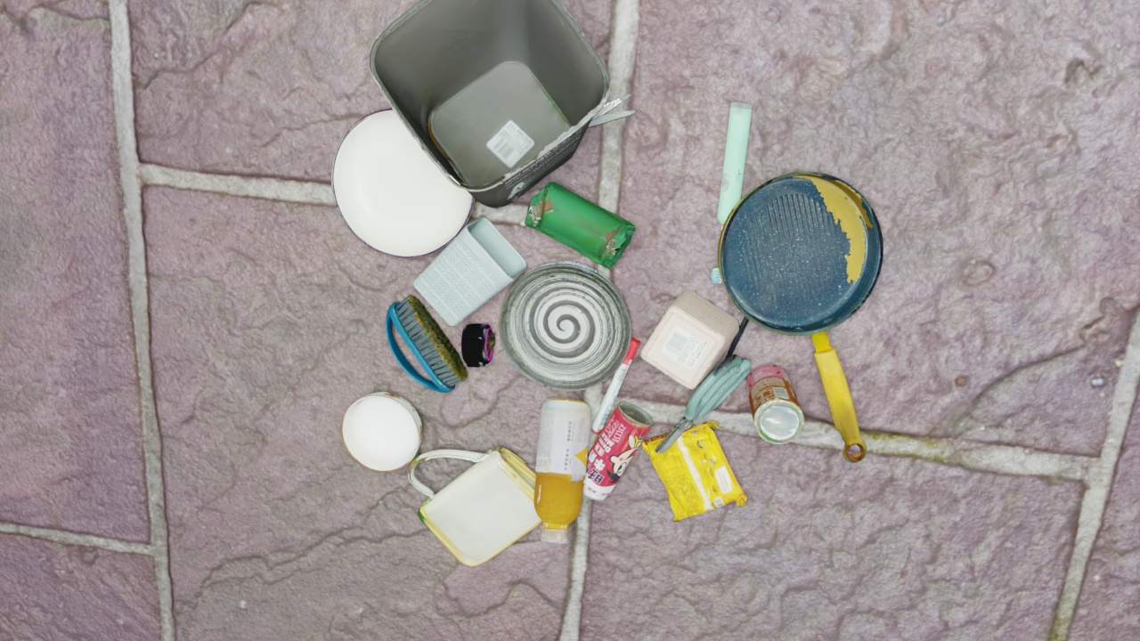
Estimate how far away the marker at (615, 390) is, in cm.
110.5
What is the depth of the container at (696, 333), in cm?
101.8
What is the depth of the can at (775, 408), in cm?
101.0
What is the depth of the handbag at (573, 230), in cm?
100.5
